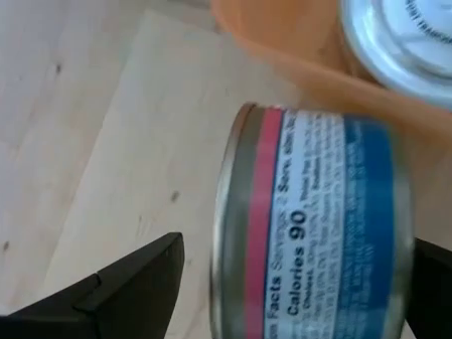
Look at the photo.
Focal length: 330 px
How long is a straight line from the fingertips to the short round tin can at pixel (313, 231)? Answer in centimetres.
4.2 centimetres
